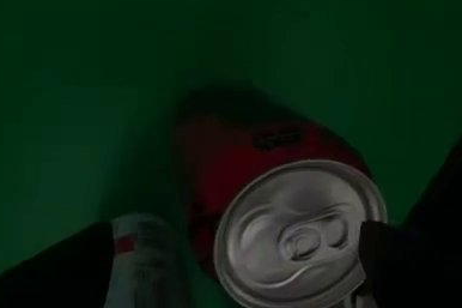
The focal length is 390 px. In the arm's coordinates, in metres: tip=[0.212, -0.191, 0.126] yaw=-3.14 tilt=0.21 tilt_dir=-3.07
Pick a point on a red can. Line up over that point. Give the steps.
Red can: at (302, 237)
Going straight down, the gripper lands at: (228, 231)
Error right in the picture ≈ 0.023 m
Error up in the picture ≈ -0.004 m
Picture right, in the arm's axes = (cos(yaw), sin(yaw)) = (cos(-3.14), sin(-3.14)) = (-1.000, -0.002)
Picture up, in the arm's axes = (-sin(yaw), cos(yaw)) = (0.002, -1.000)
Move = error right × picture right + error up × picture up = 0.023 × (-1.000, -0.002) + (-0.004) × (0.002, -1.000) = (-0.023, 0.004) m
Target = tip + move = (0.212, -0.191) + (-0.023, 0.004) = (0.189, -0.187) m
Length of the move = √((-0.023)² + 0.004²) = 0.023 m
Lined up before the move (within 0.02 m)? 0.023 ≥ 0.02, so no
